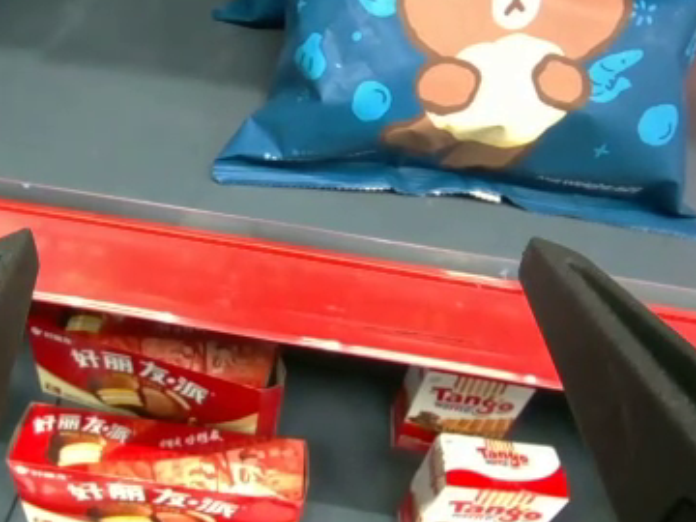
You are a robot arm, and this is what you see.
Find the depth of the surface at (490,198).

About 30.3 centimeters

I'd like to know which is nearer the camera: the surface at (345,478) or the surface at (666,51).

The surface at (666,51)

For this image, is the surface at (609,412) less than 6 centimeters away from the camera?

Nope

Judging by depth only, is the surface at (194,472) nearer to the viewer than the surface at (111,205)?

Nope

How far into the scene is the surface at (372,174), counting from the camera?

About 28.8 centimeters

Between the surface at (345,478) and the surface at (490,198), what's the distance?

About 41.9 centimeters

